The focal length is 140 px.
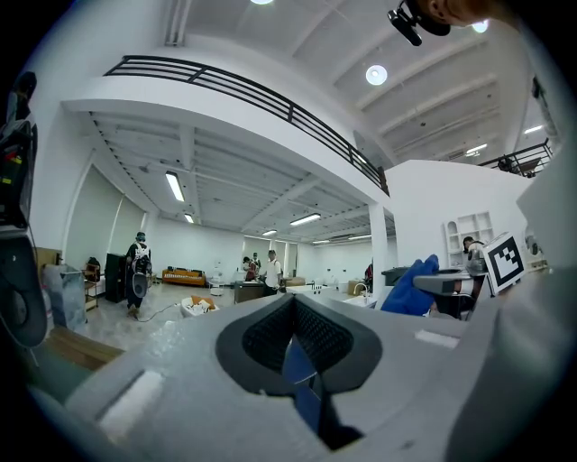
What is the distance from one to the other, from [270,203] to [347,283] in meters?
4.46

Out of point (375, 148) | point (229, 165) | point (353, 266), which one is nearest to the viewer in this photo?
point (229, 165)

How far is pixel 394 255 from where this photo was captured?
459.0 cm

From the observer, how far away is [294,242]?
5.84 metres

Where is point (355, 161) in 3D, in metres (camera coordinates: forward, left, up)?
(2.635, -1.427, 1.465)

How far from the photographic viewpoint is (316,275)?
5472 millimetres

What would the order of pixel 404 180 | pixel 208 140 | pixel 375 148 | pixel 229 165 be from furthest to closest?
1. pixel 375 148
2. pixel 404 180
3. pixel 229 165
4. pixel 208 140

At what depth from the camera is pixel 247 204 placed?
3.56 meters

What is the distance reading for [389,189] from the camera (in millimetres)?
3170

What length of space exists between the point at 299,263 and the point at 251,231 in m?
2.43

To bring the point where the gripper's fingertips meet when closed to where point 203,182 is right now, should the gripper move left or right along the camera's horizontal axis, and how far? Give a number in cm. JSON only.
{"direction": "left", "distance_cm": 185.3}

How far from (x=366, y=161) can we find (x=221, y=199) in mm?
3847

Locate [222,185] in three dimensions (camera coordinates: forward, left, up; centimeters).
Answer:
(262.5, 143.6, 91.8)

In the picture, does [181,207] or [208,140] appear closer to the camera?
[208,140]

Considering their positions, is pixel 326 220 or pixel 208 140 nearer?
pixel 208 140

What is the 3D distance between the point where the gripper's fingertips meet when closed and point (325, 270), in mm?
5939

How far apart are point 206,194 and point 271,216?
2039mm

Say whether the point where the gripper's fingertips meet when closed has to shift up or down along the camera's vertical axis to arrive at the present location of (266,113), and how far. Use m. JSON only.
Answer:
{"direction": "up", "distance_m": 1.428}

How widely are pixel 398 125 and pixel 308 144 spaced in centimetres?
515.9

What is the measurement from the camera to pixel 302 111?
6.322ft

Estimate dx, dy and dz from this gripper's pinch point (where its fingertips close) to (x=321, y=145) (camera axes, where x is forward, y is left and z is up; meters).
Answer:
(1.626, -0.434, 1.238)

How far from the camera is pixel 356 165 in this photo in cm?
280.8

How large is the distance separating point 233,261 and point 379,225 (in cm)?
541.0

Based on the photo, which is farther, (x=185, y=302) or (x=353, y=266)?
(x=353, y=266)

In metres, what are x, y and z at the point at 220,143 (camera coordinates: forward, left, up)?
(1.573, 0.961, 1.170)

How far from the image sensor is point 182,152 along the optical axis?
1.40 meters

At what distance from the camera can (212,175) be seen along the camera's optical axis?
86.53 inches
